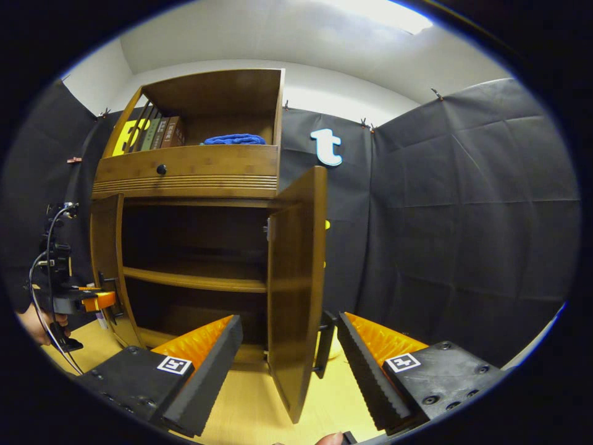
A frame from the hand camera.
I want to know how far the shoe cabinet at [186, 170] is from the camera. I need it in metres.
Approx. 0.409 m
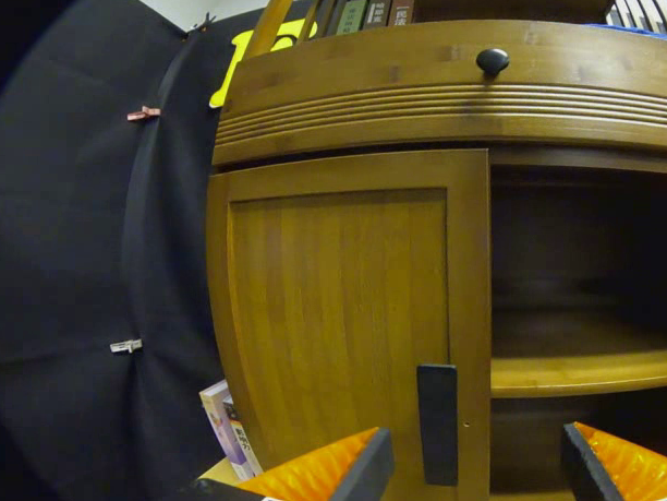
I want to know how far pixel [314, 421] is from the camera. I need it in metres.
Approx. 0.330 m
